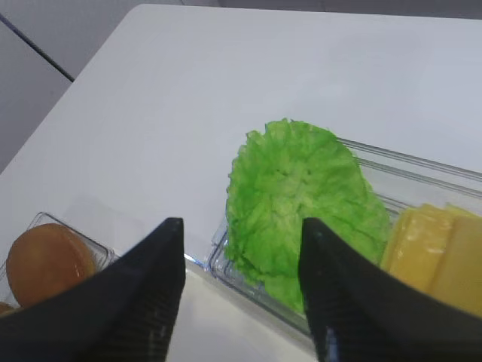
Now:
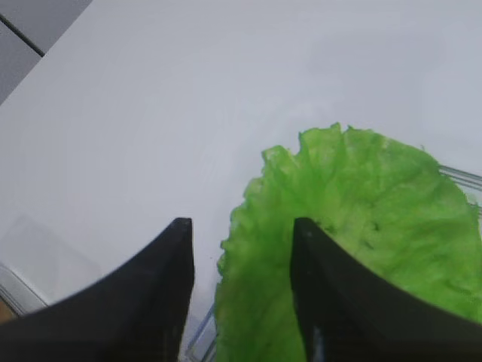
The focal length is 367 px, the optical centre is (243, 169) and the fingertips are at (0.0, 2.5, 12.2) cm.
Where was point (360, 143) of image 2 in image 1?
[297, 128]
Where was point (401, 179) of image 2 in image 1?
[320, 145]
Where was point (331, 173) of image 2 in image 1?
[283, 144]
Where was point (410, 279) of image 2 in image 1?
[328, 199]
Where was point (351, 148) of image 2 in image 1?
[293, 131]
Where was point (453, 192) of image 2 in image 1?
[345, 151]
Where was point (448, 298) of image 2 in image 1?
[349, 208]
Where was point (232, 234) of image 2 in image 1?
[233, 171]
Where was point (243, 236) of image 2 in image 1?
[238, 172]
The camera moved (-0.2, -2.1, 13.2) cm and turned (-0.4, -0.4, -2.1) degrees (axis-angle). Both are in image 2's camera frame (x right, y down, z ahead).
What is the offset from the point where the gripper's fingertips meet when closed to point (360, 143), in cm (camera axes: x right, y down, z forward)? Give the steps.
In image 1: (297, 128)
Lens distortion: small
With the camera's turn undone = (297, 128) rotated by (0.4, 0.4, 2.1) degrees = (301, 127)
Disparity in x = 301 - 360 = -59 px
Pixels from centre = 301 - 243 = 58 px
Depth = (focal length * move right - pixels from centre * move ahead) / disparity = (367 * (-0.2) - 58 * 13.2) / (-59) = (-73.4 - 765.6) / (-59) = -839 / (-59) = 14.2 cm
Right of the camera = (x - centre x) * depth / focal length = (360 - 243) * 14.2 / 367 = 4.5 cm
Down from the camera = (y - centre y) * depth / focal length = (143 - 169) * 14.2 / 367 = -1.0 cm
Offset = (right, down, depth) - fingertips = (4.5, -1.0, 14.2) - (0.0, 2.5, 12.2) = (4.5, -3.5, 2.0) cm
Between the fingers? no
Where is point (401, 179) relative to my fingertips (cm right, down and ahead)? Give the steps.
In image 1: (320, 145)
Lens distortion: small
With the camera's turn undone = (320, 145) rotated by (0.4, 0.4, 2.1) degrees = (324, 145)
Disparity in x = 324 - 401 = -77 px
Pixels from centre = 324 - 243 = 81 px
Depth = (focal length * move right - pixels from centre * move ahead) / disparity = (367 * (-0.2) - 81 * 13.2) / (-77) = (-73.4 - 1069.2) / (-77) = -1142.6 / (-77) = 14.8 cm
Right of the camera = (x - centre x) * depth / focal length = (401 - 243) * 14.8 / 367 = 6.4 cm
Down from the camera = (y - centre y) * depth / focal length = (179 - 169) * 14.8 / 367 = 0.4 cm
Offset = (right, down, depth) - fingertips = (6.4, 0.4, 14.8) - (0.0, 2.5, 12.2) = (6.4, -2.1, 2.6) cm
Between the fingers? no
